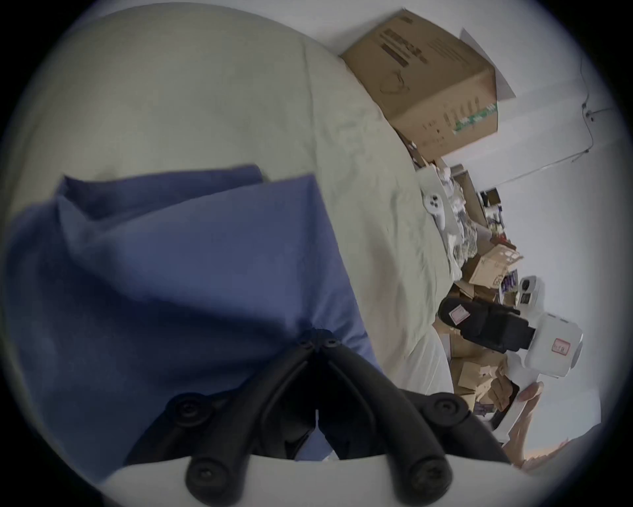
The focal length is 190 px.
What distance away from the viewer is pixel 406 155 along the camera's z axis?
0.51 metres

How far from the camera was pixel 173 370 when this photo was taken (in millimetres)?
71

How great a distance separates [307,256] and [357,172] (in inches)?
6.47

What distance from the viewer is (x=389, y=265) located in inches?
9.23

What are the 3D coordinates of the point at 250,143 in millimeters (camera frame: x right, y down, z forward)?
(-59, -99, 142)

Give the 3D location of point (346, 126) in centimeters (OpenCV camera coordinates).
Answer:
(5.1, -22.1, 27.4)

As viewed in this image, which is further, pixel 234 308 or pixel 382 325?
pixel 382 325

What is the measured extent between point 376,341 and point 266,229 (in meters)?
0.16

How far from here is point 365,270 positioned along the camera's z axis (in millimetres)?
198

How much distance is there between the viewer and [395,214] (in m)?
0.29

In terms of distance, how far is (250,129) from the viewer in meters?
0.14

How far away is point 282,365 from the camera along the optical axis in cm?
7.2

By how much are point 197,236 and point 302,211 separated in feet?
0.28

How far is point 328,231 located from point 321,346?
10.6 centimetres

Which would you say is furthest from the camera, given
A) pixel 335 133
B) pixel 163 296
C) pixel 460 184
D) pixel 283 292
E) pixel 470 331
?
pixel 460 184

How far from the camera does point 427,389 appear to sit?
216mm

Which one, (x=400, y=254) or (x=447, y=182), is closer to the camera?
(x=400, y=254)

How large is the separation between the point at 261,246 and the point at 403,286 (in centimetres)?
20.8

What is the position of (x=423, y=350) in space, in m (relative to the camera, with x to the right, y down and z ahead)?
(0.177, 0.158, 0.251)

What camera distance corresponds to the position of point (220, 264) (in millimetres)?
105

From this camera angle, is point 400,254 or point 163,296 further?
point 400,254

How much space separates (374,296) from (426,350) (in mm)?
174

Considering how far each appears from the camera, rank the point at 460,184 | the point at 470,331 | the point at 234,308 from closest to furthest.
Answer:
the point at 234,308 → the point at 470,331 → the point at 460,184
